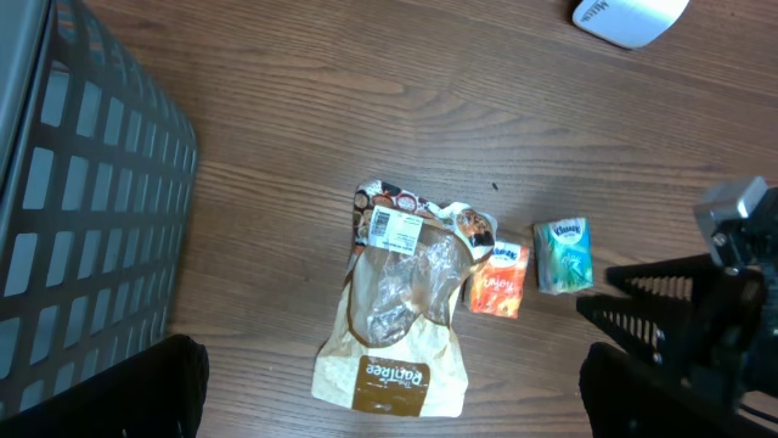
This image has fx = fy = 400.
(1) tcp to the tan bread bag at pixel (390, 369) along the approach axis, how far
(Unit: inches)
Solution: Still 8.0 in.
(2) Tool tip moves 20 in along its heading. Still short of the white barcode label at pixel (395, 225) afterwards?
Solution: nope
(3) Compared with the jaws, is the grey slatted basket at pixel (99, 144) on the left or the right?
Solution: Left!
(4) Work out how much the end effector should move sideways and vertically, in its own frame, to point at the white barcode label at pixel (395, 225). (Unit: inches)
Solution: It's 0.2 in to the right and 3.9 in down in the gripper's frame.
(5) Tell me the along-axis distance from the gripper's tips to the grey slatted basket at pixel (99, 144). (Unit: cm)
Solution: Something like 13.1 cm.
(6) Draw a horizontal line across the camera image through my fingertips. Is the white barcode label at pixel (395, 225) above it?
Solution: Yep.
